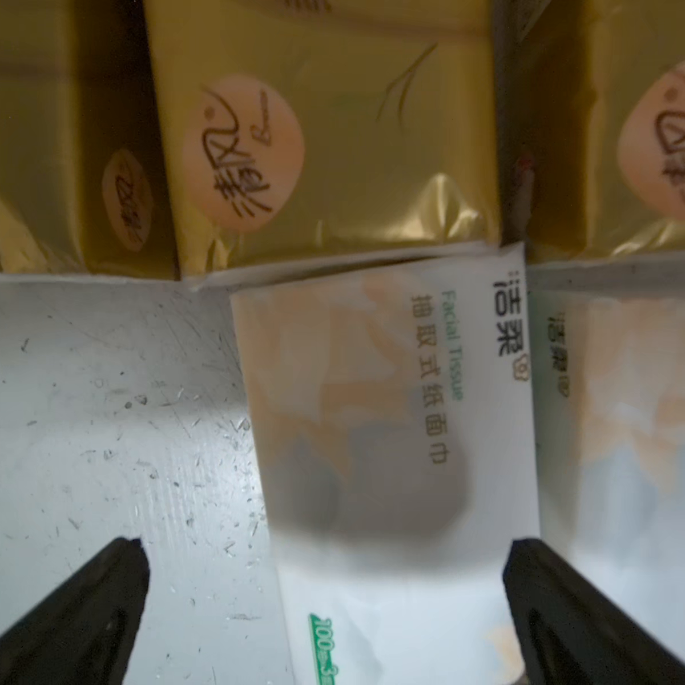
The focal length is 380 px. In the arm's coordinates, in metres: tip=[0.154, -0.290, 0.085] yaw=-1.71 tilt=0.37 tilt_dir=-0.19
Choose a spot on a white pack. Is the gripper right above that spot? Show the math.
White pack: at (379, 426)
Spot straight below the gripper: (326, 507)
Offset right in the image ≈ 0.016 m
Offset up in the image ≈ 0.024 m
Image right, in the arm's axes = (cos(yaw), sin(yaw)) = (cos(-1.71), sin(-1.71)) = (-0.139, -0.990)
Image up, in the arm's axes = (-sin(yaw), cos(yaw)) = (0.990, -0.139)
Move = offset right × image right + offset up × image up = 0.016 × (-0.139, -0.990) + 0.024 × (0.990, -0.139) = (0.022, -0.019) m
Goal = tip + move = (0.154, -0.290) + (0.022, -0.019) = (0.176, -0.309) m
Distance to move = √(0.022² + (-0.019)²) = 0.029 m
Lined up (within 0.02 m)? 0.029 ≥ 0.02, so no
